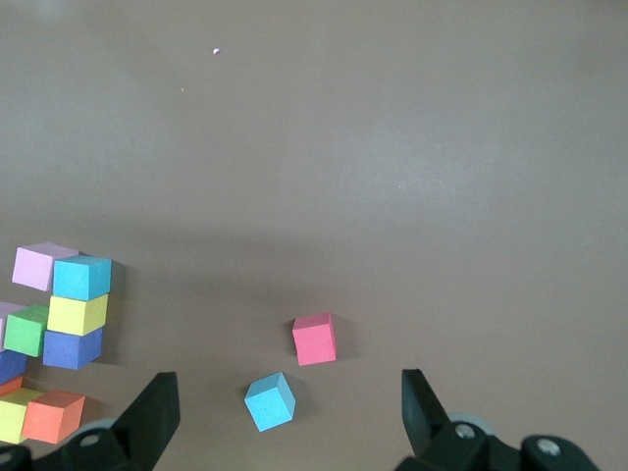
**Question:** Quick one: depth of the spot at pixel (595, 76) in cm? Round it. Return JSON.
**Answer:** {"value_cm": 57}

**Question:** Depth reading at the spot at pixel (433, 88) in cm? Round it. Return JSON.
**Answer:** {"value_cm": 59}

**Question:** I need the actual distance from the spot at pixel (50, 151) to the spot at pixel (174, 239), not the on-screen one. Measure in cm. Round it. Return JSON.
**Answer:** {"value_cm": 26}

**Question:** Compute the depth of the spot at pixel (469, 45) in camera coordinates. Measure in cm. Round it. Return JSON.
**Answer:** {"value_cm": 58}

